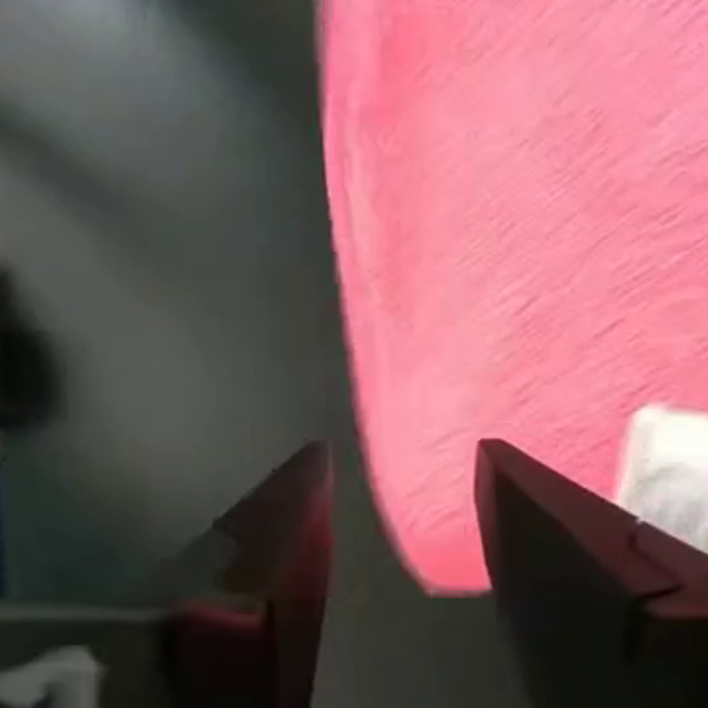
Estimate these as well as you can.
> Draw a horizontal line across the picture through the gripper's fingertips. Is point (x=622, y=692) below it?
Yes.
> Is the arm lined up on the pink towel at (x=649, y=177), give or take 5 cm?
No
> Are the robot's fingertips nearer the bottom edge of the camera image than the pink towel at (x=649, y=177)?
Yes.
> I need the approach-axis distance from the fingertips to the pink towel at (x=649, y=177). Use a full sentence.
In the gripper's forward direction, the gap from the tips to the pink towel at (x=649, y=177) measures 49 mm.
